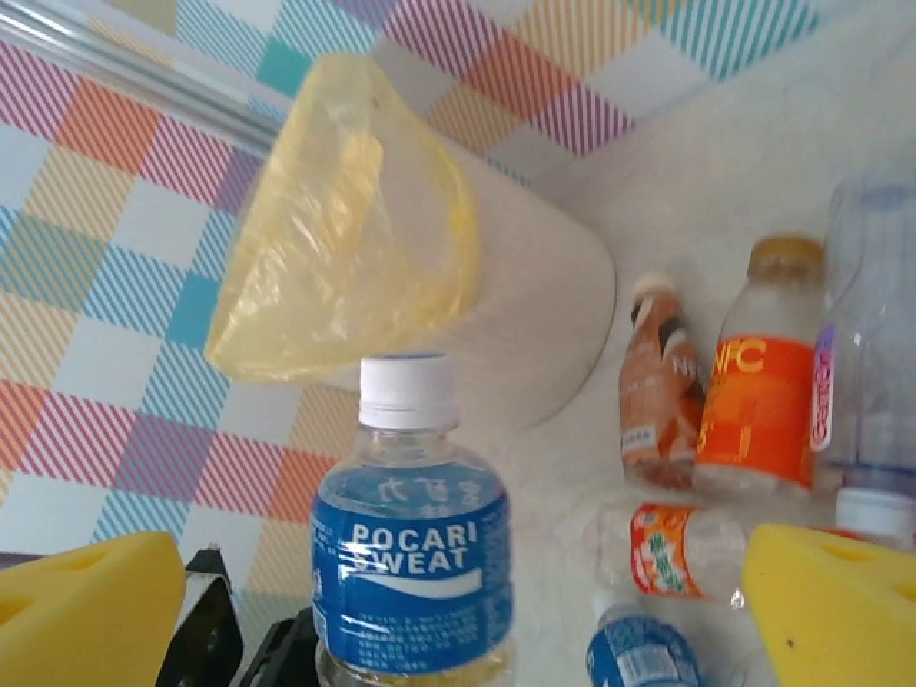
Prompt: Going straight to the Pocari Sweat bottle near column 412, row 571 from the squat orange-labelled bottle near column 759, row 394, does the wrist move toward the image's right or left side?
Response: left

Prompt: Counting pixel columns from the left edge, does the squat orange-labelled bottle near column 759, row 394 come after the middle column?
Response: yes

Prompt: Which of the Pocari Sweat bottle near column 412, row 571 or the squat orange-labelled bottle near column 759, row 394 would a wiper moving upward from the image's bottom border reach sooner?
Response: the Pocari Sweat bottle

